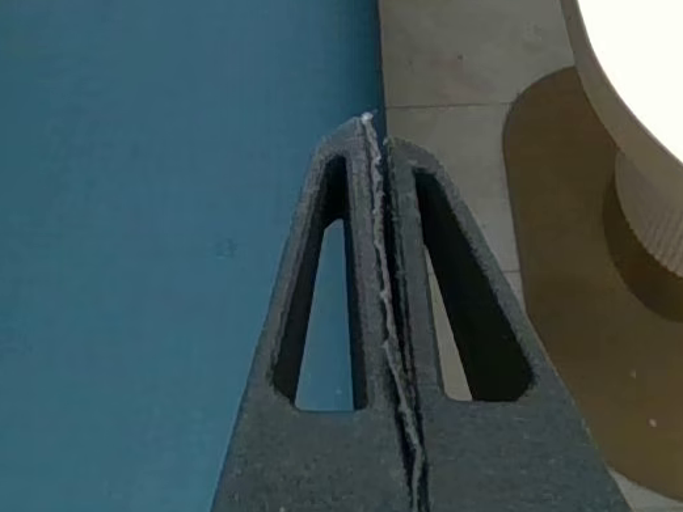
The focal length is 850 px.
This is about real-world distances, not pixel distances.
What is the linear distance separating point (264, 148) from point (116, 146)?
0.444ft

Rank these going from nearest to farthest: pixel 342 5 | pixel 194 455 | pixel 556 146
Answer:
pixel 194 455 < pixel 342 5 < pixel 556 146

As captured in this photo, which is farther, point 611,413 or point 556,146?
point 556,146

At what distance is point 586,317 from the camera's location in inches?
46.45

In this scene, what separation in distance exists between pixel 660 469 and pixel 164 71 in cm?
73.9

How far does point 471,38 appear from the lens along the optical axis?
1590 millimetres

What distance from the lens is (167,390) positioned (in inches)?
23.79

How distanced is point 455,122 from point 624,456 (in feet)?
2.067

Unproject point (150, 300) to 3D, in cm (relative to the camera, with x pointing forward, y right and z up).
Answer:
(65.2, -14.6, -3.2)

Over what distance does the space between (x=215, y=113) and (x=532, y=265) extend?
24.06 inches

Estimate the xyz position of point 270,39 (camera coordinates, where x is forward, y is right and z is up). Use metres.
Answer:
(0.839, -0.071, 0.218)

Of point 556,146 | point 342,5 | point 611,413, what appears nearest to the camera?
point 342,5

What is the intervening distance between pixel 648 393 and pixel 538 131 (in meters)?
0.459

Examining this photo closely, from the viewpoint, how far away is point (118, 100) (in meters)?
0.795

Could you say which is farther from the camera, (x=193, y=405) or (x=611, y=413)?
(x=611, y=413)

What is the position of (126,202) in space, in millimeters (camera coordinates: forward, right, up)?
(714, -182, 47)

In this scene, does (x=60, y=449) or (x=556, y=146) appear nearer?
(x=60, y=449)

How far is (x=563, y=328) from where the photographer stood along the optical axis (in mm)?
1170

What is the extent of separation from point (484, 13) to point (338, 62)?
0.905 metres

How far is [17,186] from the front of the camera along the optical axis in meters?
0.730

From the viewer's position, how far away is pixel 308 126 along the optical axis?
0.763 m

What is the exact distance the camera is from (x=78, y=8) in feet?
2.913

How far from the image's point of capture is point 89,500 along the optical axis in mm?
556
